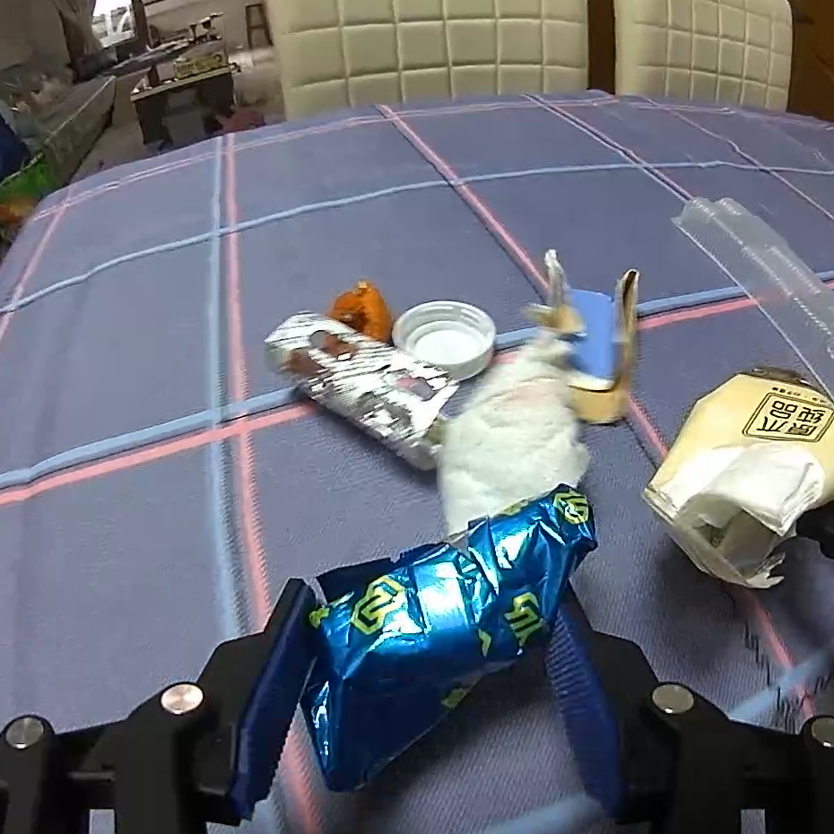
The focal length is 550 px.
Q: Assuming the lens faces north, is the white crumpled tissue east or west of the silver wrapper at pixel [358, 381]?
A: east
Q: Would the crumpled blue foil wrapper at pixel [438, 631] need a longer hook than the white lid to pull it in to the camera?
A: no
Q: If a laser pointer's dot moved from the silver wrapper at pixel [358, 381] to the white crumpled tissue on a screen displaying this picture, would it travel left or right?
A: right
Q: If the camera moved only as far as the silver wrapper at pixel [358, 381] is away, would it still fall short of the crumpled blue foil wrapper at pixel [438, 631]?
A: no
